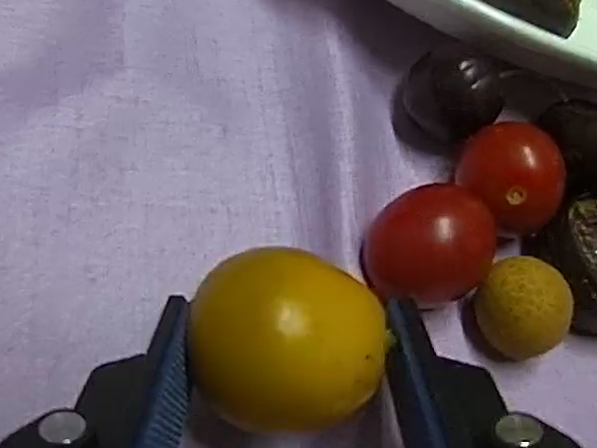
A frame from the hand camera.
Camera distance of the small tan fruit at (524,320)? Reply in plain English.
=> 13.4 centimeters.
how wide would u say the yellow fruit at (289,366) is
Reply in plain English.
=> Looks like 3.6 centimeters.
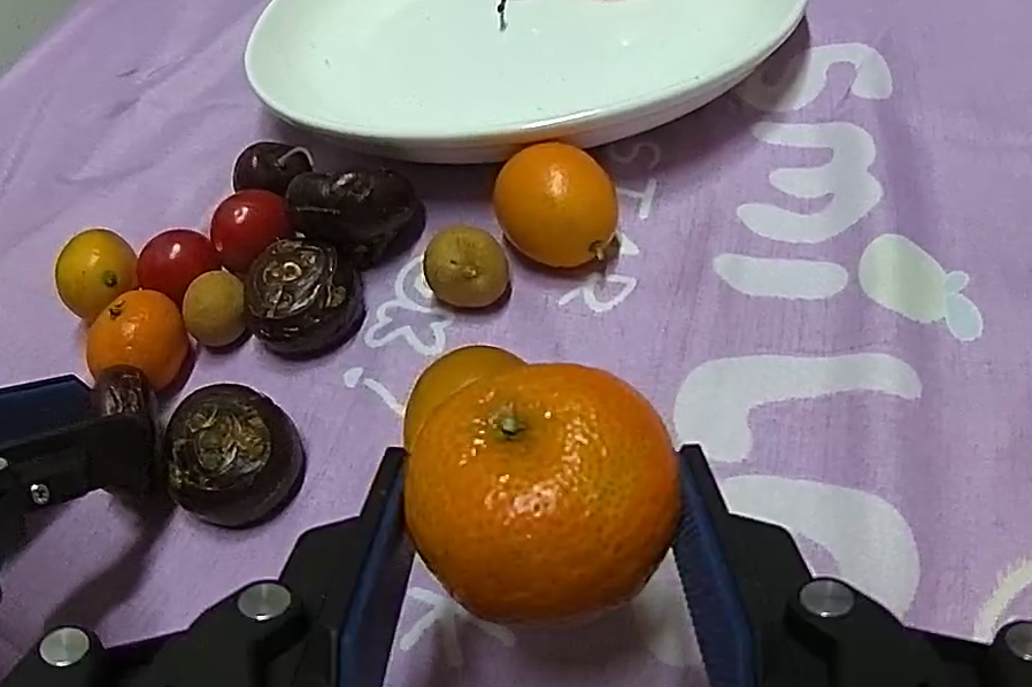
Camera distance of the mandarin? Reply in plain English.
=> 9.6 centimeters.
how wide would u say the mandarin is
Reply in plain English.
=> Looks like 4.1 centimeters.
